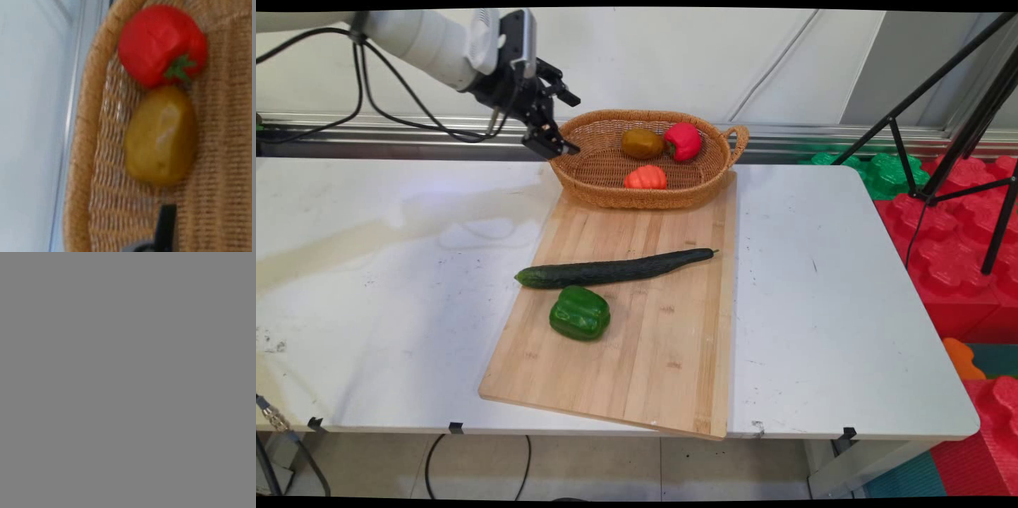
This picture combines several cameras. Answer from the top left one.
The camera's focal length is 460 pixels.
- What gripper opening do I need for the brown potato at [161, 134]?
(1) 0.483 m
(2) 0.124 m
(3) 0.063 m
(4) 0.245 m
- (3) 0.063 m
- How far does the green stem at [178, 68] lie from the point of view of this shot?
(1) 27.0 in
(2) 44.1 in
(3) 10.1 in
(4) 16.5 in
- (4) 16.5 in
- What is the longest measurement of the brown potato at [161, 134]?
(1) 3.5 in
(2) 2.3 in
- (1) 3.5 in
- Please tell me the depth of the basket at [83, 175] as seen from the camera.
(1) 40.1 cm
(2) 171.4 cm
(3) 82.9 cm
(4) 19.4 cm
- (1) 40.1 cm
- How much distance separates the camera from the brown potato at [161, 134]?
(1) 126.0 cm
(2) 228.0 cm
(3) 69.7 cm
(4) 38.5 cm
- (4) 38.5 cm
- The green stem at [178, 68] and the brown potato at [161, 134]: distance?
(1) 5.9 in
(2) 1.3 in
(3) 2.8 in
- (3) 2.8 in
